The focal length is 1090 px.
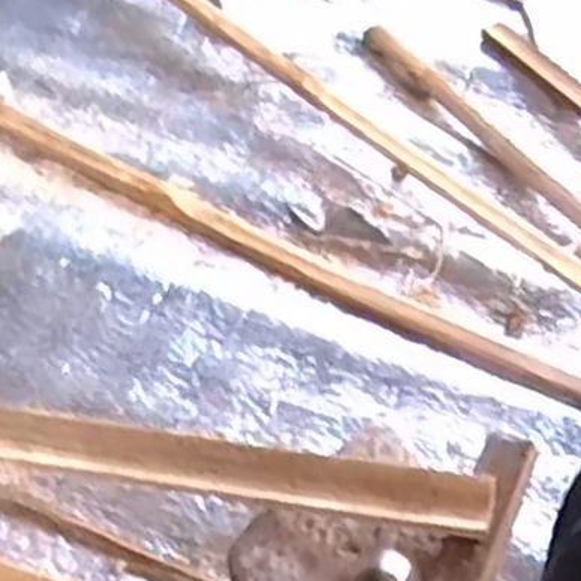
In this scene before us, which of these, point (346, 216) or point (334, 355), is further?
point (346, 216)

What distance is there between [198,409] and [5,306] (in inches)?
6.33

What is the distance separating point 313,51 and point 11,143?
0.841ft

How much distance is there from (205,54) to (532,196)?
1.013 ft

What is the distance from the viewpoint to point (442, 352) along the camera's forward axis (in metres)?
0.725

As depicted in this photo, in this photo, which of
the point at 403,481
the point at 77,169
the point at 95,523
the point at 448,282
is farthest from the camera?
the point at 77,169

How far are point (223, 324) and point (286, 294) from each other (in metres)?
0.049

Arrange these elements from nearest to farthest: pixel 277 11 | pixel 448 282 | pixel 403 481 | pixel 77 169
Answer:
pixel 403 481
pixel 448 282
pixel 77 169
pixel 277 11

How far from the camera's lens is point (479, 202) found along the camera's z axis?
2.594 feet

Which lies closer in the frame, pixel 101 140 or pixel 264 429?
pixel 264 429

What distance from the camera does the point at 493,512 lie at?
0.535 meters

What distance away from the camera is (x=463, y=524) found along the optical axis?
0.532m

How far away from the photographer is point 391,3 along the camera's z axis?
954 mm

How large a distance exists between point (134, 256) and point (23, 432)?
0.636 feet

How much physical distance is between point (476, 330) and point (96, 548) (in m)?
0.274

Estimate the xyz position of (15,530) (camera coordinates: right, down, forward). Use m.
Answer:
(-0.158, 0.139, 0.671)

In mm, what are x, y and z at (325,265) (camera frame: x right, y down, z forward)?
(25, -18, 785)

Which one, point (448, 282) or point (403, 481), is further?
point (448, 282)

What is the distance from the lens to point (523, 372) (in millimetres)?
707

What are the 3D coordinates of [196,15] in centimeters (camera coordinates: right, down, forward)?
(-8.0, -23.5, 93.3)

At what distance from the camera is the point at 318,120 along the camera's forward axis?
0.869 metres

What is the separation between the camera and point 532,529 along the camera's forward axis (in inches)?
25.39

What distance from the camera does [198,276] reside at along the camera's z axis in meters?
0.783
